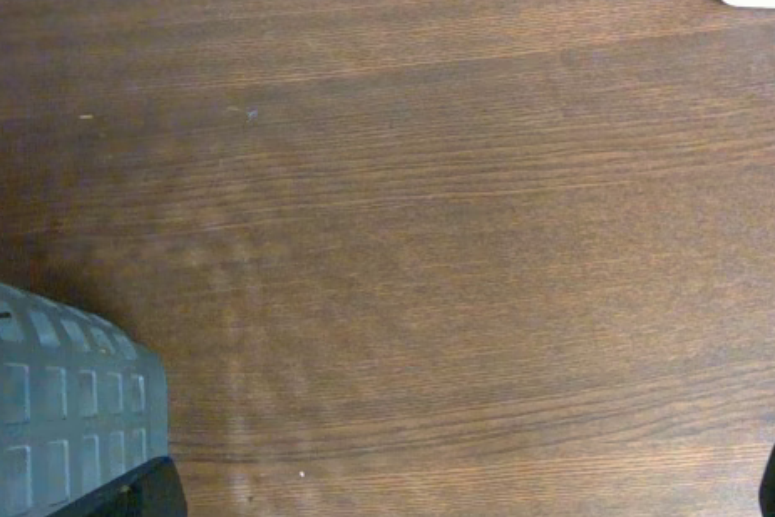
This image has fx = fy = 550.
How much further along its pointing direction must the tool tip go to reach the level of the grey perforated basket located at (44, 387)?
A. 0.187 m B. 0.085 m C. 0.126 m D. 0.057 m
C
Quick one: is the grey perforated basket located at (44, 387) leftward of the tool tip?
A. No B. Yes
B
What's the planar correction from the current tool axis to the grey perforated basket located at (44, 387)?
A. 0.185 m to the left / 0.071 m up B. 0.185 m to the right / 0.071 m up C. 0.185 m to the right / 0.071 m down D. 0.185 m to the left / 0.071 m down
D
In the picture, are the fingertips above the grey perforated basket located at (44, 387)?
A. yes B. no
B
